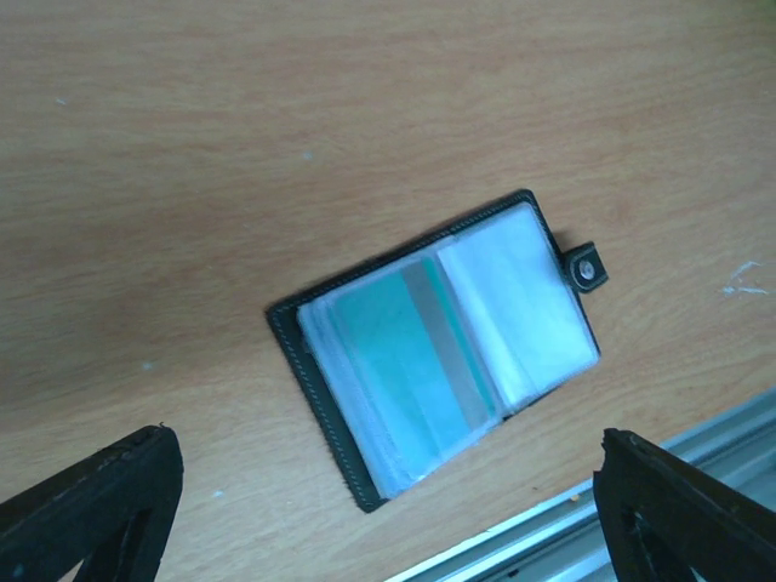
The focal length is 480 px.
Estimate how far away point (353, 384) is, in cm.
20.8
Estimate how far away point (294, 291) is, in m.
0.214
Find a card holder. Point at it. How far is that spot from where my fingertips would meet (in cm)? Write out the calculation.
Where the fingertips would meet: pixel (387, 455), depth ≈ 9.5 cm
Card holder: pixel (456, 296), depth ≈ 23.2 cm
Ahead = object depth − fingertip depth = 23.2 − 9.5 = 13.7 cm
Right of the fingertips ≈ 3.5 cm
Down from the fingertips ≈ -2.9 cm
Total distance = √(ahead² + right² + down²) = √(13.7² + 3.5² + (-2.9)²) = 14.4 cm
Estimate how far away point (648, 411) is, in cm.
28.1
